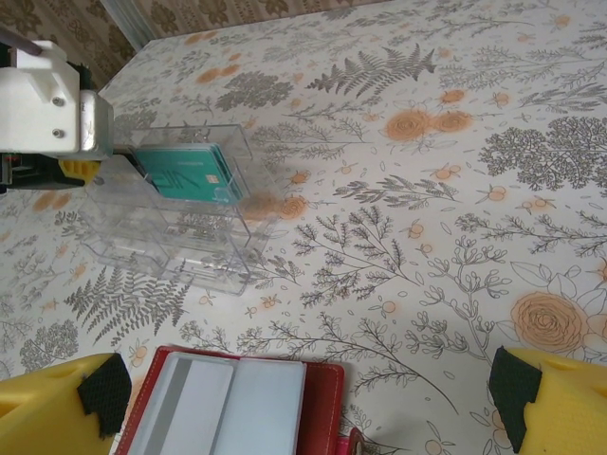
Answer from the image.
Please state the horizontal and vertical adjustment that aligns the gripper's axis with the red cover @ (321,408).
right 0.9 centimeters; down 13.0 centimeters
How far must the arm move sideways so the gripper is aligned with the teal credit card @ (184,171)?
left 10.0 centimeters
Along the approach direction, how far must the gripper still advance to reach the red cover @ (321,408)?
9.3 centimeters
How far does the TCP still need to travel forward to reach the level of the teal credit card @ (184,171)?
22.7 centimeters
